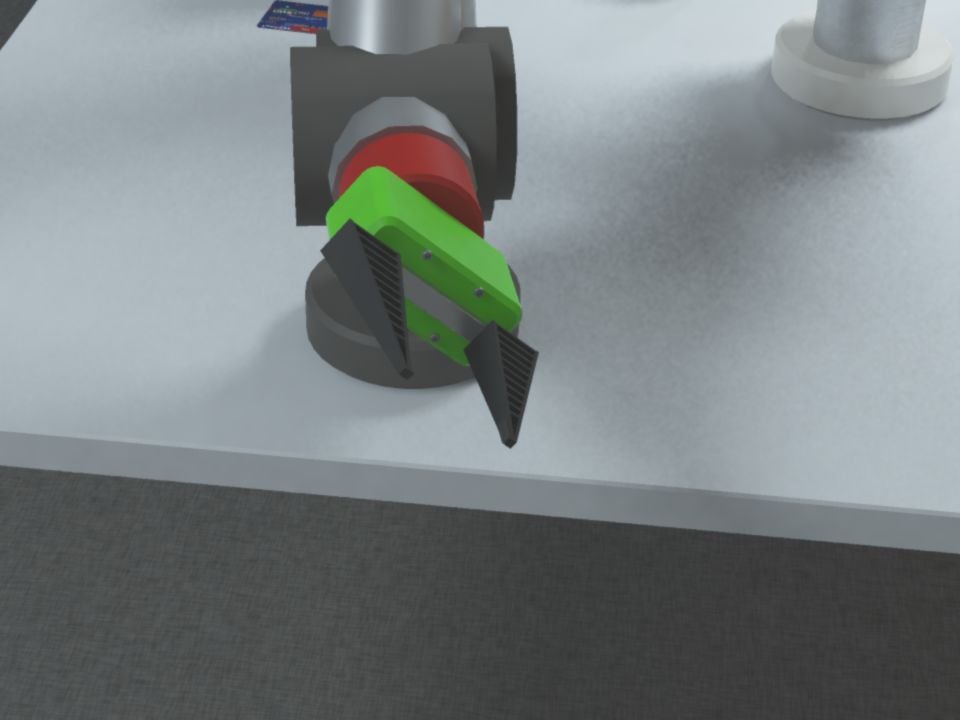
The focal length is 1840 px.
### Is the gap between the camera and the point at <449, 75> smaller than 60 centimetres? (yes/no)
No

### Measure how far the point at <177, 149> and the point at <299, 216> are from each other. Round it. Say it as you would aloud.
Thirty-five centimetres

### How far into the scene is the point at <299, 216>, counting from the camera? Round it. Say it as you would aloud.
One hundred three centimetres

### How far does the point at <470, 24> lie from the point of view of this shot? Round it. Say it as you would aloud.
One hundred seven centimetres

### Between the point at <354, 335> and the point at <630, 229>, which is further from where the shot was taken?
The point at <630, 229>

